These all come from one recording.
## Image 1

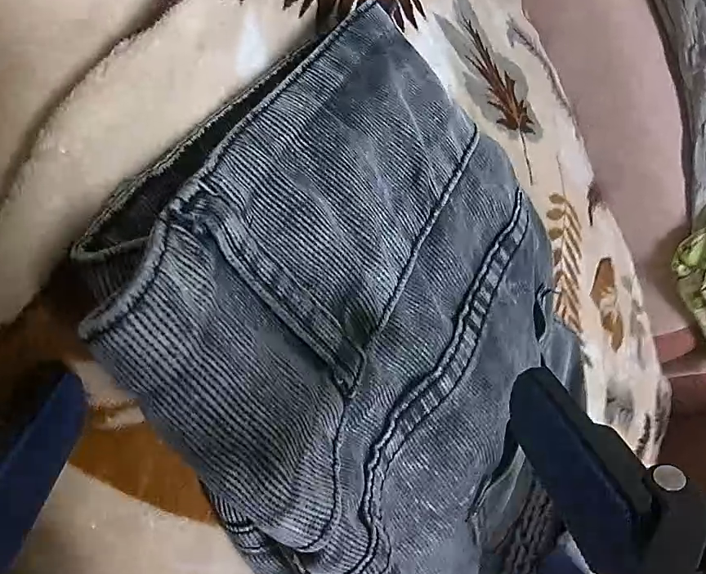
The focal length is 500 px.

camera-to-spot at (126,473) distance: 10.8 centimeters.
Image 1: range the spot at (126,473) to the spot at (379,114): 13.0 centimeters.
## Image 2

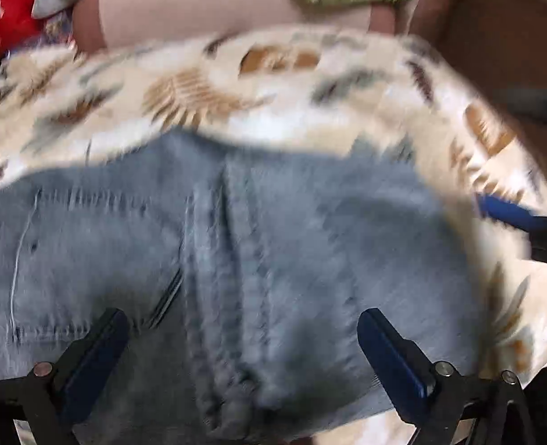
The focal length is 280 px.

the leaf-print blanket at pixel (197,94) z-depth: 29.7 centimeters.
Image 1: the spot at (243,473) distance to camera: 9.8 centimeters.
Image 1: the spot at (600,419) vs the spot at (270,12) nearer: The spot at (270,12).
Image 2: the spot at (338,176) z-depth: 21.9 centimeters.
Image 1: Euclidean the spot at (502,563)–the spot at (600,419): 27.2 centimeters.
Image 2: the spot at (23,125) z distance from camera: 25.8 centimeters.
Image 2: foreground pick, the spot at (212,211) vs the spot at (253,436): The spot at (253,436).
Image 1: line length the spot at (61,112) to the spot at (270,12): 8.8 centimeters.
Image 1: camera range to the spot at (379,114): 15.6 centimeters.
